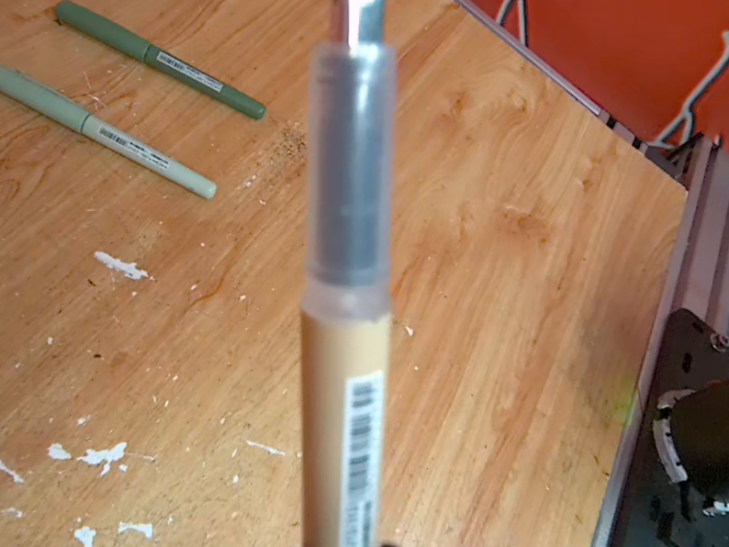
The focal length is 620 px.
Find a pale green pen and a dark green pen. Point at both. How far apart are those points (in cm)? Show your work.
Pale green pen: at (30, 93), depth: about 34.2 cm
Dark green pen: at (72, 16), depth: about 38.1 cm
Offset across the image: about 5.3 cm
Depth offset = 38.1 - 34.2 = 3.9 cm
Straight-line distance = sqrt(offset across the image^2 + depth offset^2) = sqrt(5.3^2 + 3.9^2) = 6.6 cm
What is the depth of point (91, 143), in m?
0.355
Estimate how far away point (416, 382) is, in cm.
35.8
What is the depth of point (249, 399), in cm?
31.8
